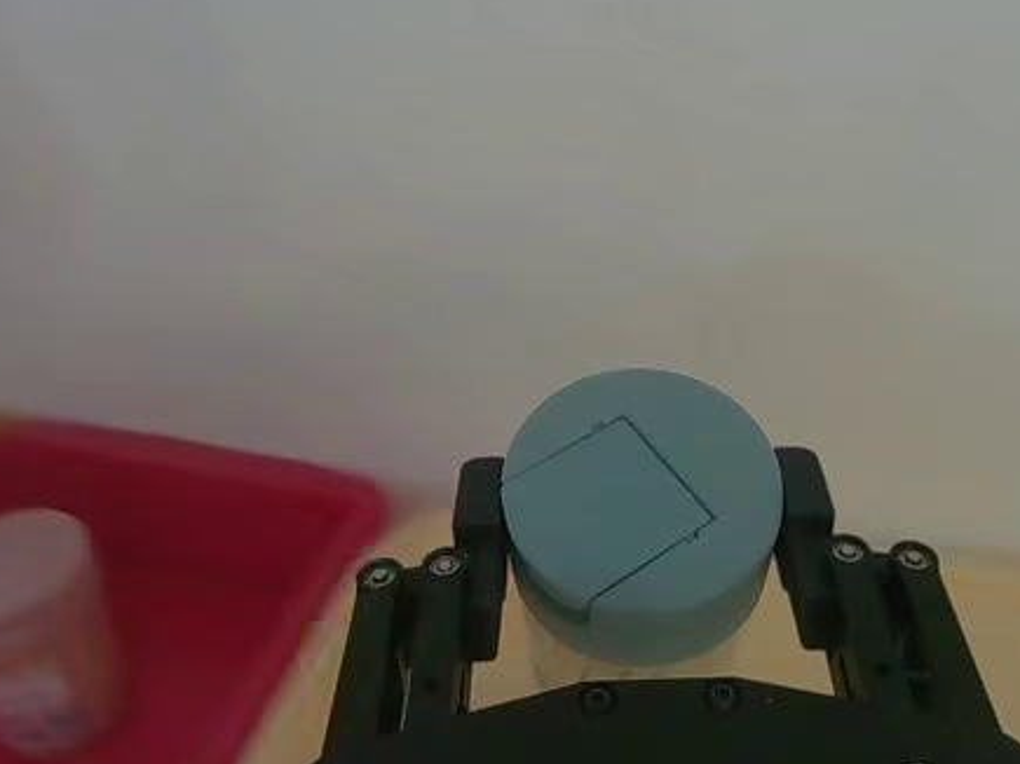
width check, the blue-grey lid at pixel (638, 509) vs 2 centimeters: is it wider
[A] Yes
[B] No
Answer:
A
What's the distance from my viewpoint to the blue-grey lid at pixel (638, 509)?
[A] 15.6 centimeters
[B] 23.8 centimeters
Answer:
A
